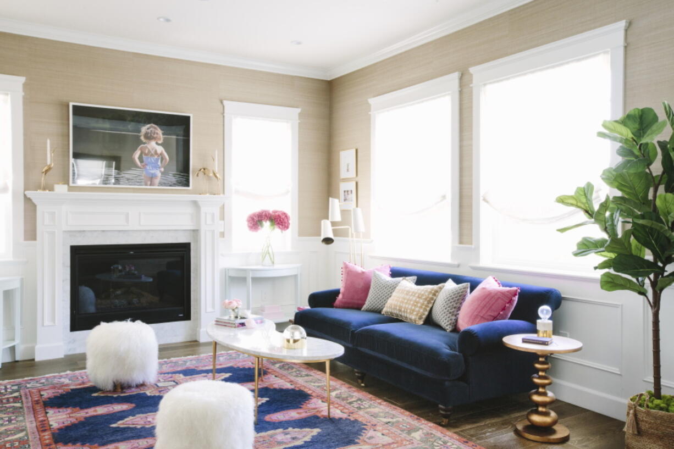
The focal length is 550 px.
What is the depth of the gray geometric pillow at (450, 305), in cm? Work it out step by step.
Endpoints: (467, 282), (447, 331)
Actual size ≈ 39.2 cm
Size in pixels = √((467 − 447)² + (331 − 282)²) = 53 px
Distance = focal length × actual size ÷ size in pixels = 550 × 39.2 ÷ 53 = 406.8 cm
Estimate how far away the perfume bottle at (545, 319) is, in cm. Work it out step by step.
Endpoints: (544, 305), (544, 337)
Actual size ≈ 20.1 cm
Size in pixels = 337 − 305 = 32 px
Distance = focal length × actual size ÷ size in pixels = 550 × 20.1 ÷ 32 = 345.5 cm
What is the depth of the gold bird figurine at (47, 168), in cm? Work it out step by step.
Endpoints: (51, 151), (40, 190)
Actual size ≈ 37.8 cm
Size in pixels = √((51 − 40)² + (190 − 151)²) = 41 px
Distance = focal length × actual size ÷ size in pixels = 550 × 37.8 ÷ 41 = 507.1 cm
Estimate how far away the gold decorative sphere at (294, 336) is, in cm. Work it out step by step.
Endpoints: (293, 324), (293, 349)
Actual size ≈ 16.0 cm
Size in pixels = 349 − 324 = 25 px
Distance = focal length × actual size ÷ size in pixels = 550 × 16.0 ÷ 25 = 352.0 cm
